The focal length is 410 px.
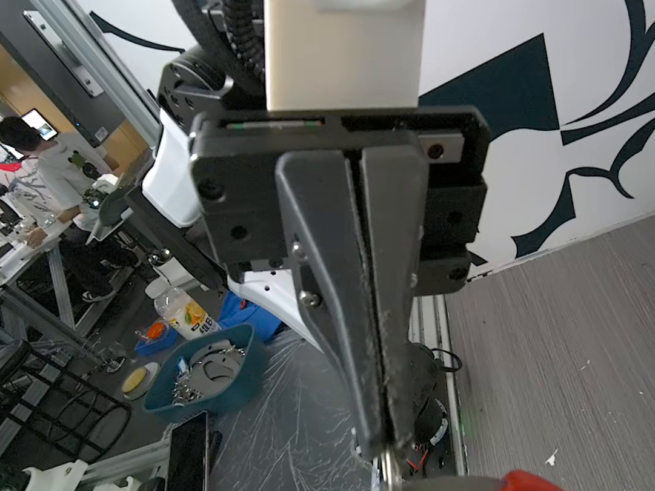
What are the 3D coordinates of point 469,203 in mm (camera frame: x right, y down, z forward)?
(53, -15, 148)

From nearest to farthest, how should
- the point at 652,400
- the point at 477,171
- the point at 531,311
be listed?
1. the point at 477,171
2. the point at 652,400
3. the point at 531,311

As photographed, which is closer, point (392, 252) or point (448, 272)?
point (392, 252)

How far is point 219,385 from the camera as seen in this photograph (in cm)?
80.0

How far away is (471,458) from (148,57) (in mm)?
661

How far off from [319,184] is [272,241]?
4.3 cm

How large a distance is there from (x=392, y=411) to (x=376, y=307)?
0.025m

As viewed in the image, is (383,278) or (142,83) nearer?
(383,278)

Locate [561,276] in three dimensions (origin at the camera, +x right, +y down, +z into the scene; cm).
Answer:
(36.5, 4.5, 58.2)

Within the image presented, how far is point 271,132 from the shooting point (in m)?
0.132

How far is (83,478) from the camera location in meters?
0.846

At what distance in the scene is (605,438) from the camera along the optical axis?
0.392m

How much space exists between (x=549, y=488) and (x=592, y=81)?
0.618 m

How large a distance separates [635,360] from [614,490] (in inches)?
6.02

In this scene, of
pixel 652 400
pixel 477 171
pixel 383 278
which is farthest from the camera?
pixel 652 400

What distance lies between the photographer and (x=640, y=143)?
58.5cm

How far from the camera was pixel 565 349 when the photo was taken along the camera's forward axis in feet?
1.616

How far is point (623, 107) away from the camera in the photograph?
56.3 centimetres

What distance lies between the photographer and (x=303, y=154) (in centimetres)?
12.4

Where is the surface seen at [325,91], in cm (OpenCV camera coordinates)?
(0.0, -4.3, 13.1)

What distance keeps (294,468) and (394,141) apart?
0.589 metres

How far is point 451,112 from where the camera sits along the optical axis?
142 millimetres

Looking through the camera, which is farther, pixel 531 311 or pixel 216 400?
pixel 216 400
